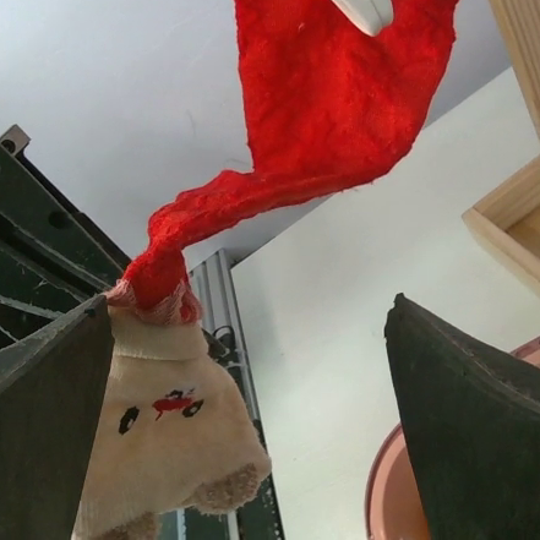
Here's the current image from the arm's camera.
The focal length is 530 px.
If a sheet slid horizontally across the camera's lens and covered the white clip at (x=364, y=0) before the sock at (x=176, y=410), which side did it come in from, left or right?

Right.

In standard image coordinates, where y grows downward, which of the sock at (x=176, y=410) or the white clip at (x=364, y=0) has the larger y value?

The sock.

If the image were spun a whole turn in its own plane, would the white clip at (x=364, y=0) lie to the right or left of the sock at (x=176, y=410)?

Right.

